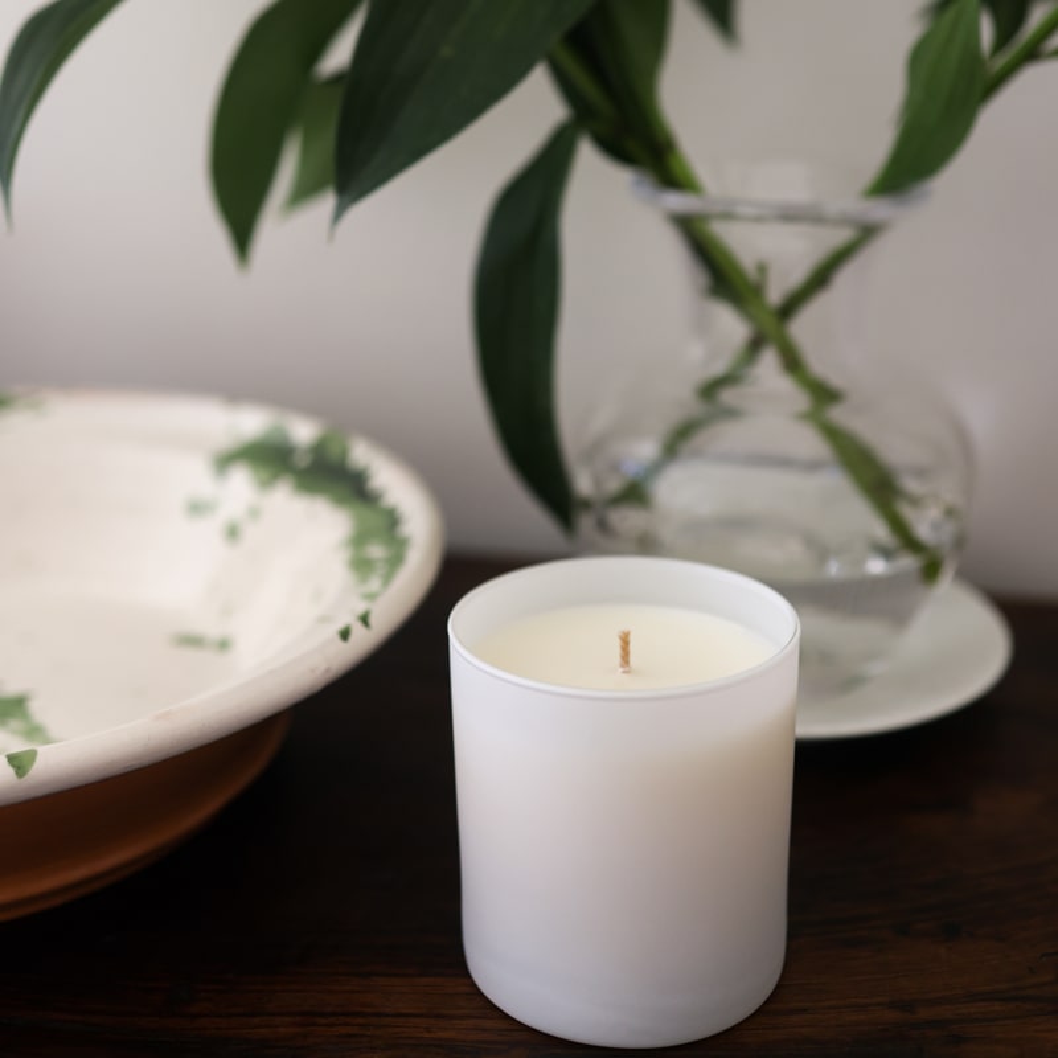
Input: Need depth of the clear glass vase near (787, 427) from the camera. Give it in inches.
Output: 23 inches.
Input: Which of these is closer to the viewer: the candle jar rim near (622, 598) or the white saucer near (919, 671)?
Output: The candle jar rim.
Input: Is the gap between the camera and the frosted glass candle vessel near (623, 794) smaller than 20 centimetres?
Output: Nope.
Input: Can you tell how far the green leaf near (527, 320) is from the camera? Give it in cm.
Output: 59 centimetres.
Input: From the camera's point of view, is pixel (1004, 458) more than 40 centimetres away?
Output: Yep.
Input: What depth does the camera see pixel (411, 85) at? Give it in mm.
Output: 501 millimetres.
